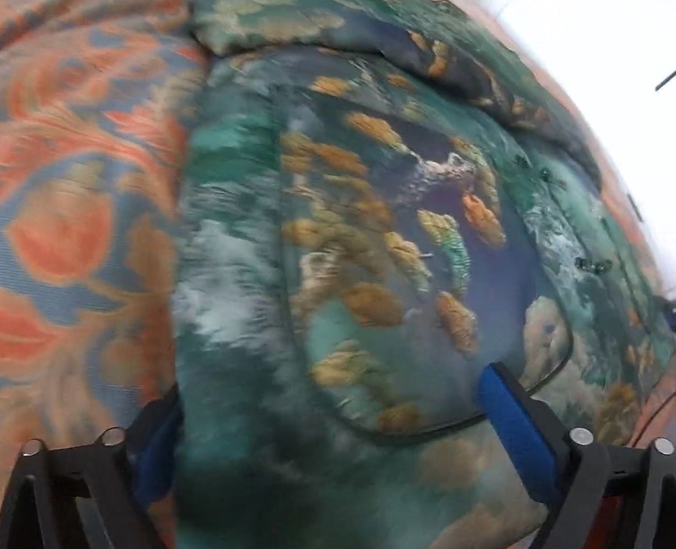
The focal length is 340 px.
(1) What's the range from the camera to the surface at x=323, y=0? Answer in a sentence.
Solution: The surface at x=323, y=0 appears at a camera distance of 0.188 m.
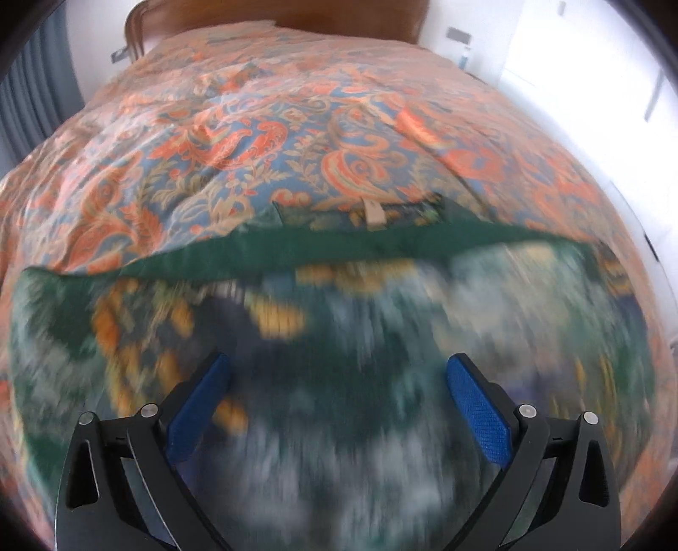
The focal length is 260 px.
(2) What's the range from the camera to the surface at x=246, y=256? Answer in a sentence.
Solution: The surface at x=246, y=256 appears at a camera distance of 0.140 m.
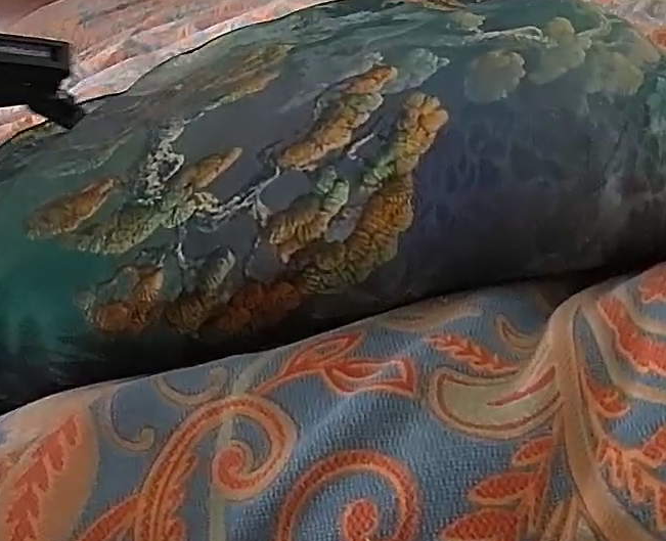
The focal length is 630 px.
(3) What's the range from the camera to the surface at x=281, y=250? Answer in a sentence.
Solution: The surface at x=281, y=250 appears at a camera distance of 0.172 m.
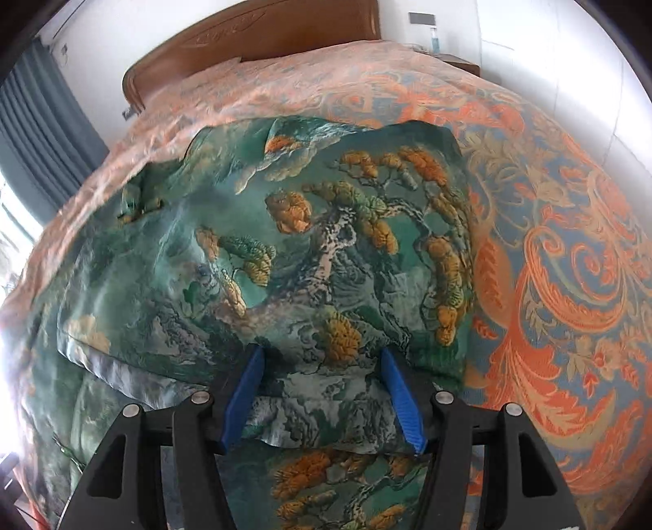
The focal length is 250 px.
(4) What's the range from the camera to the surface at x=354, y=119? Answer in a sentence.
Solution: The surface at x=354, y=119 appears at a camera distance of 0.234 m.
